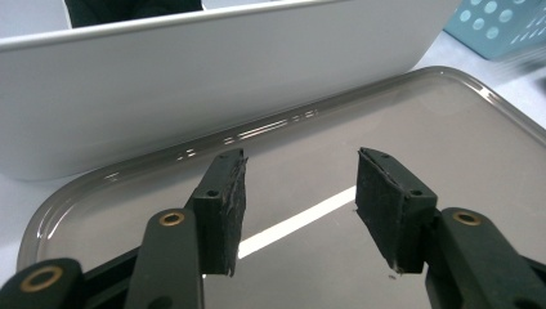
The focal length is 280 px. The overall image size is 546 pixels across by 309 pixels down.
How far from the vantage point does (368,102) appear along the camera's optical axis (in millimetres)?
204

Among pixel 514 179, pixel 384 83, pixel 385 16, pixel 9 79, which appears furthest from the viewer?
pixel 384 83

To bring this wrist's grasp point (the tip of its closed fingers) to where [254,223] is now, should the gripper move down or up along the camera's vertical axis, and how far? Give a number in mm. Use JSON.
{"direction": "down", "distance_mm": 27}

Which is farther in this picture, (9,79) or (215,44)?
(215,44)

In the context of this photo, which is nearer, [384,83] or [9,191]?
[9,191]

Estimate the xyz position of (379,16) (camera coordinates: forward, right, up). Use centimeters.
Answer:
(15.1, 5.8, 7.6)

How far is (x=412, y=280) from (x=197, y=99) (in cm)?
13.3

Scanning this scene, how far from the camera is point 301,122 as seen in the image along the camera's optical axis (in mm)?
184

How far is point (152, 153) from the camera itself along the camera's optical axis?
0.152 metres

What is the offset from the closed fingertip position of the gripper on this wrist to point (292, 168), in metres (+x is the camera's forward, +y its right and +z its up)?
(0.049, 0.002, 0.000)

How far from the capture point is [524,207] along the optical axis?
0.544 ft

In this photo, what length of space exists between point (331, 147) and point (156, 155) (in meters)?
0.103

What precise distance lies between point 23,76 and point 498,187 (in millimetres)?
241

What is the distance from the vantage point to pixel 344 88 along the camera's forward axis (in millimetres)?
197

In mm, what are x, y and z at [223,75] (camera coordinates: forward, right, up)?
(132, -24, 37)

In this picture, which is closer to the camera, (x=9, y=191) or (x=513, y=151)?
(x=9, y=191)

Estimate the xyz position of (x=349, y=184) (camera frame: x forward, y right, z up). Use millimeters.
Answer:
(160, 44, -17)

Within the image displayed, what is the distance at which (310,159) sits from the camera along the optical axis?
168 millimetres

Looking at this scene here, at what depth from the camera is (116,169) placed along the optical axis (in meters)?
0.144

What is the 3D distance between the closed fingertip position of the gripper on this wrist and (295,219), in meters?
0.040

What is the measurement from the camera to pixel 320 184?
0.518 feet

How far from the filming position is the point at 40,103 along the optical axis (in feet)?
0.330

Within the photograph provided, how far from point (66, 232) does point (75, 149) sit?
0.038 metres

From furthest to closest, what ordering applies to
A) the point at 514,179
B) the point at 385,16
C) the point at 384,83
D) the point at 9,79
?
the point at 384,83 > the point at 514,179 > the point at 385,16 > the point at 9,79

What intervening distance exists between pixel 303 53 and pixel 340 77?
0.046 m

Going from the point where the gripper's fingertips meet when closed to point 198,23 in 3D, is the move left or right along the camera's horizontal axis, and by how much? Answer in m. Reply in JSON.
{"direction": "left", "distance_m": 0.038}

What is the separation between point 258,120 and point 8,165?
0.122 m
